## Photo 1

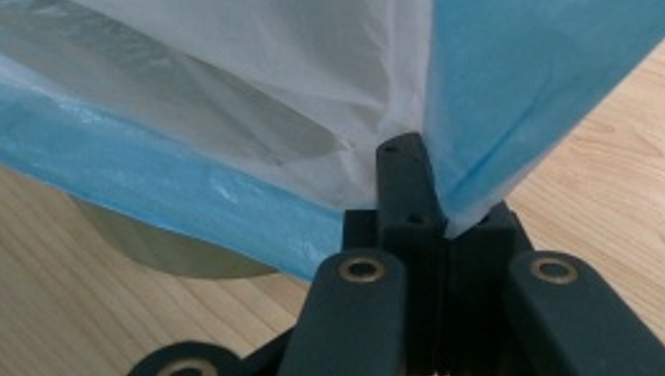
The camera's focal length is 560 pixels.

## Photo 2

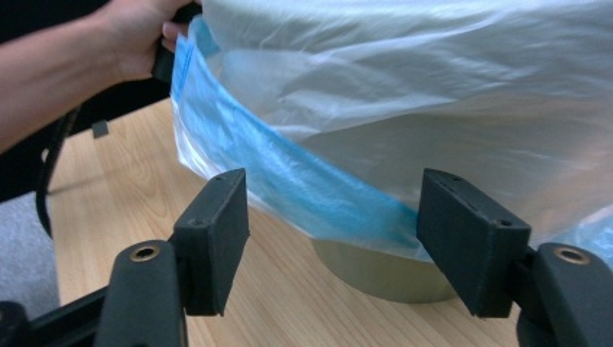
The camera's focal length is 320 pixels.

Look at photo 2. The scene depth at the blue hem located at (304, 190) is 13.9 cm.
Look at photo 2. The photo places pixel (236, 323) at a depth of 22.8 cm.
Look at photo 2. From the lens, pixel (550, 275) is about 5.9 cm away.
